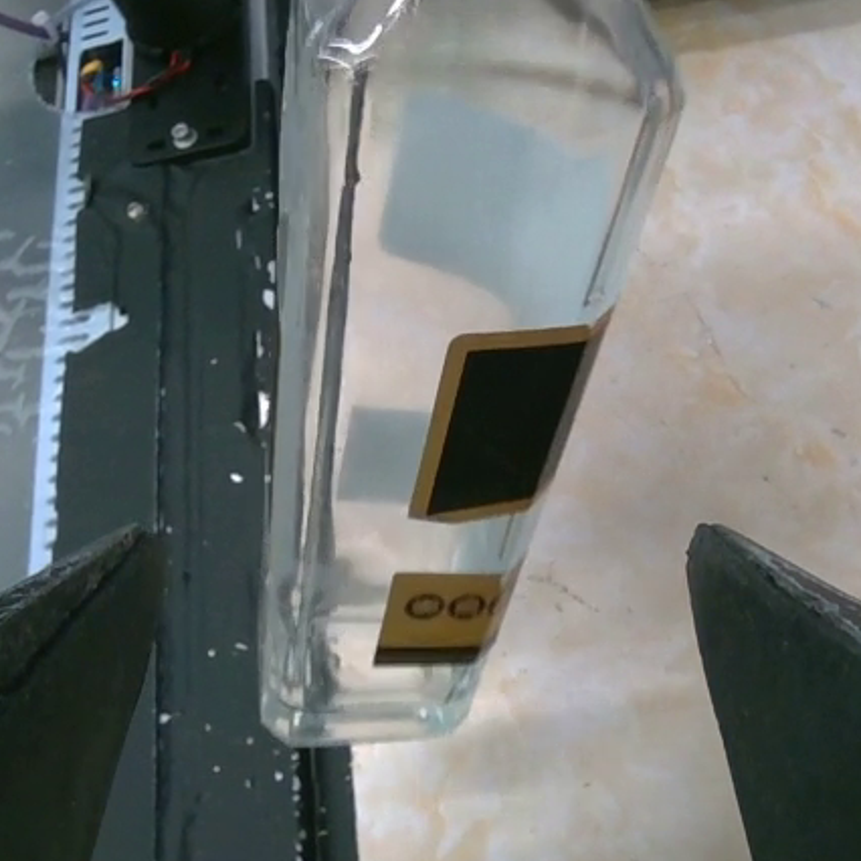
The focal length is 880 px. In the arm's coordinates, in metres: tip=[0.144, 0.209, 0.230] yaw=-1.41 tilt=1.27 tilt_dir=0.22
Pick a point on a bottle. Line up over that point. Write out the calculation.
Bottle: at (482, 85)
Spot straight below the gripper: (477, 615)
Error right in the picture ≈ 0.015 m
Error up in the picture ≈ 0.062 m
Picture right, in the arm's axes = (cos(yaw), sin(yaw)) = (cos(-1.41), sin(-1.41)) = (0.160, -0.987)
Picture up, in the arm's axes = (-sin(yaw), cos(yaw)) = (0.987, 0.160)
Move = error right · picture right + error up · picture up = 0.015 · (0.160, -0.987) + 0.062 · (0.987, 0.160) = (0.064, -0.005) m
New position = tip + move = (0.144, 0.209) + (0.064, -0.005) = (0.208, 0.204) m
Length of the move = √(0.064² + (-0.005)²) = 0.064 m
Lined up already (within 0.02 m)? 0.064 ≥ 0.02, so no
